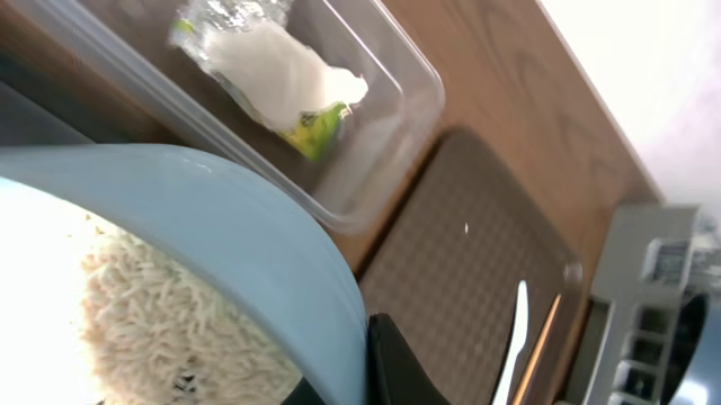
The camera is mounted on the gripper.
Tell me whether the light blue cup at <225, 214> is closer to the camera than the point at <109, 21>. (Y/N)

Y

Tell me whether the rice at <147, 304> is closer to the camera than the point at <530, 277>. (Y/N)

Y

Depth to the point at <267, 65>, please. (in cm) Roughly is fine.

Roughly 25 cm

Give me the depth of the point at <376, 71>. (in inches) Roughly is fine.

Roughly 11 in

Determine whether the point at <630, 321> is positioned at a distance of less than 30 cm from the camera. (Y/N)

N

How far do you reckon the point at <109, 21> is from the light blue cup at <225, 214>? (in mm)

Roughly 238 mm

